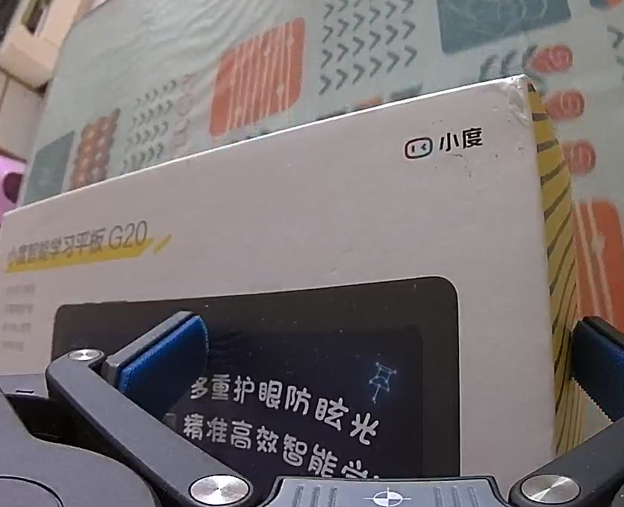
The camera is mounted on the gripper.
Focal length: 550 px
Straight-line distance, the spot at 425,366 to the spot at 561,197?
1: 0.101 meters
2: 0.052 meters
3: 0.195 meters
Answer: 2
Determine whether the spot at 425,366 is located at a distance greater than 0.2 meters from the camera.
1: Yes
2: No
Answer: 2
Judge whether the spot at 46,392 lies more than 0.05 meters away from the camera.
1: No
2: Yes
Answer: 2
Let me know the depth of the spot at 69,115.
1: 0.331 meters
2: 0.163 meters
3: 0.080 meters
4: 0.671 meters
Answer: 4
Which sits further from the lens, the spot at 126,40 or the spot at 351,198?
1: the spot at 351,198
2: the spot at 126,40
Answer: 2
Tell me the distance from the viewpoint to the spot at 561,197.
1: 0.223 meters
2: 0.123 meters
Answer: 2
Work out how far the spot at 7,107 is from the camera's viewpoint.
1: 1.040 meters
2: 2.253 meters
3: 4.883 meters
Answer: 2
